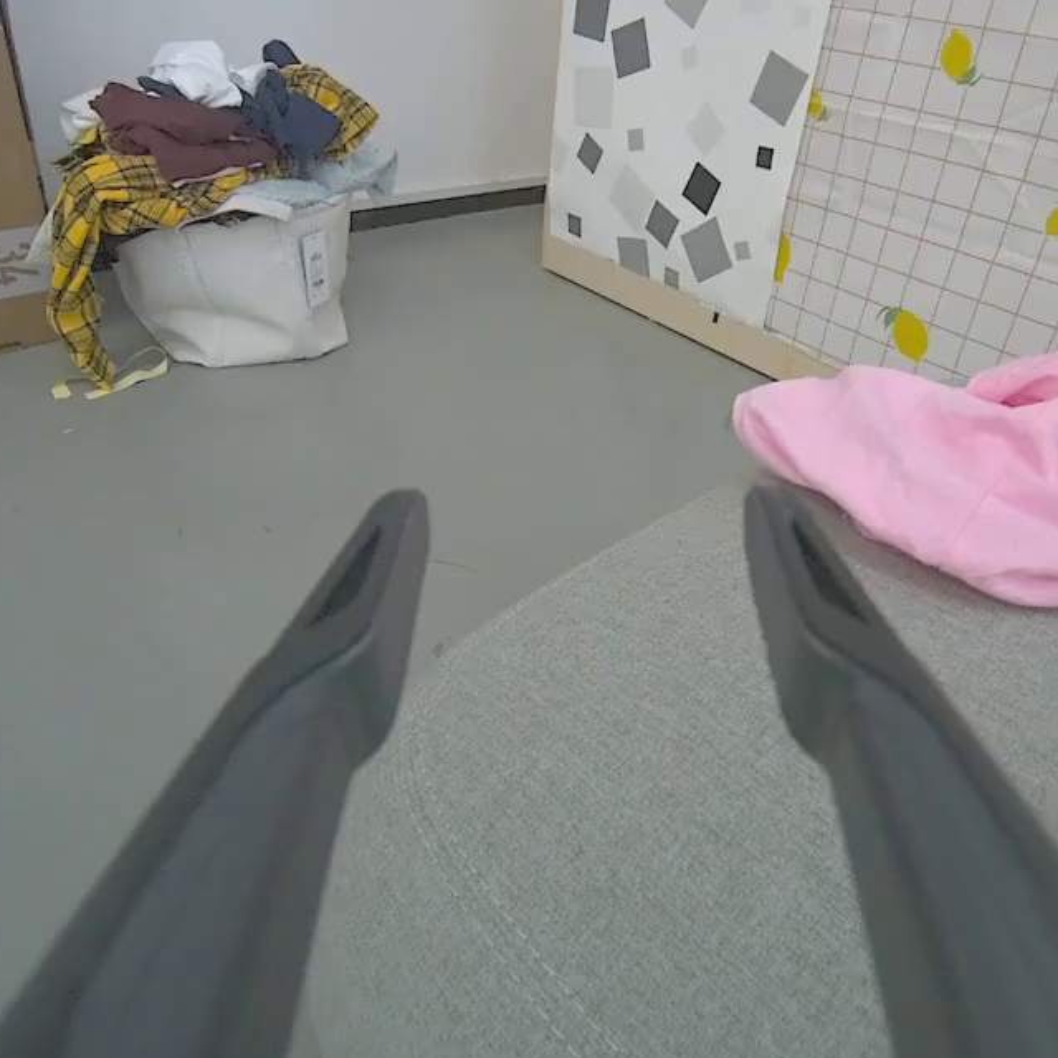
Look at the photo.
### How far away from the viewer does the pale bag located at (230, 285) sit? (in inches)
Maybe 47.2 inches.

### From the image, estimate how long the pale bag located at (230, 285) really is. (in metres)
I'd say 0.328 metres.

